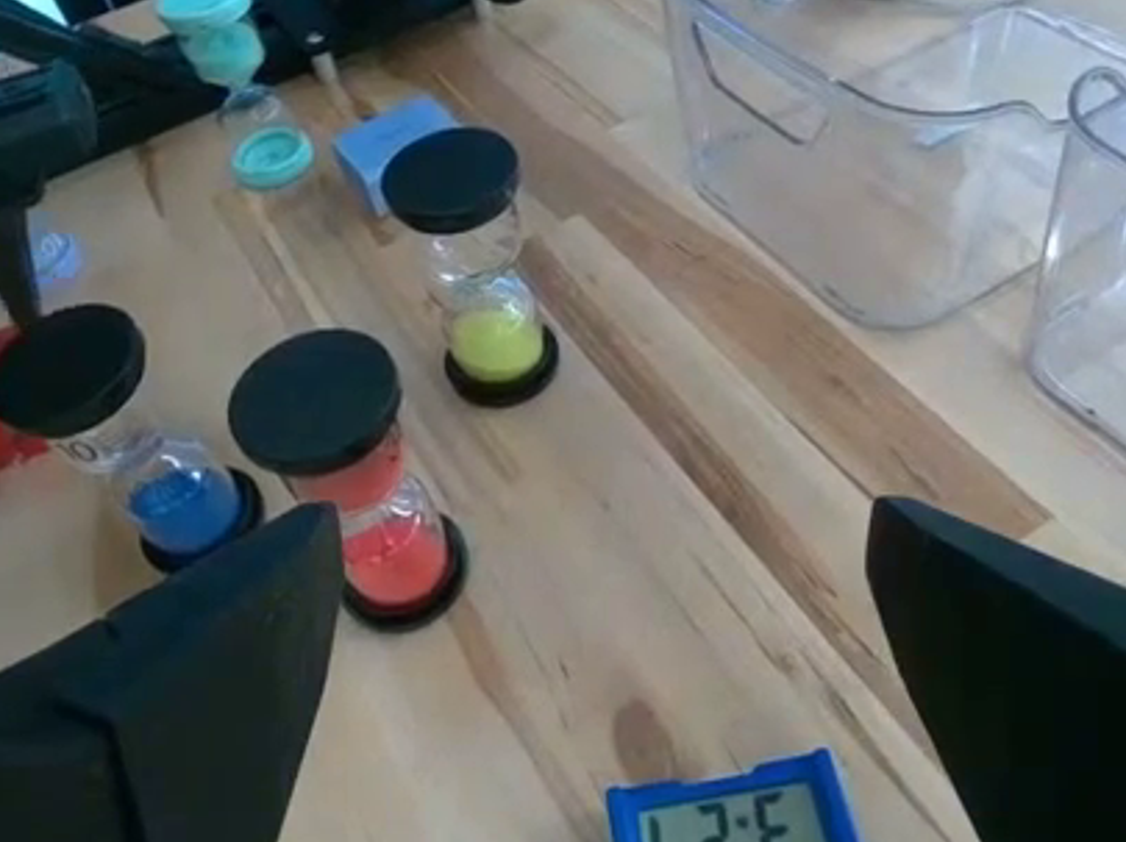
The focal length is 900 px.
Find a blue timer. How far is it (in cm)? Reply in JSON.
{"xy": [757, 823], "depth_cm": 23.6}
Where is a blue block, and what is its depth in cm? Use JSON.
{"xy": [373, 140], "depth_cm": 44.6}
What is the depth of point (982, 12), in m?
0.482
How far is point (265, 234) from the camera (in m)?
0.450
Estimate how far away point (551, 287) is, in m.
0.396
